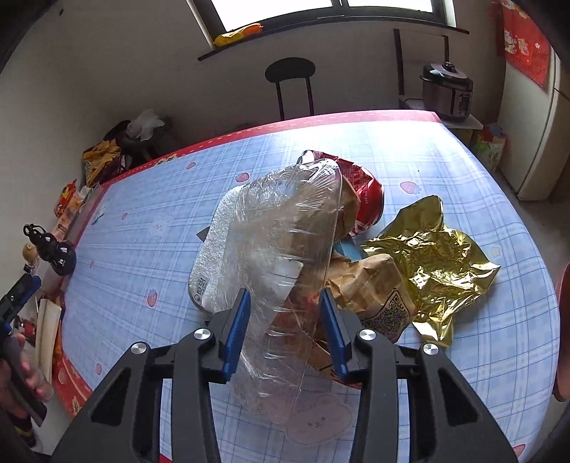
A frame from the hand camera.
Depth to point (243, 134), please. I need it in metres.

Around 0.461 metres.

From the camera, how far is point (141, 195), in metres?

Its depth is about 0.475 metres.

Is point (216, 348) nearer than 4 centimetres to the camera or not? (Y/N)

N

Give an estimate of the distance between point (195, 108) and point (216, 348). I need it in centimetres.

Roughly 137.6 centimetres.

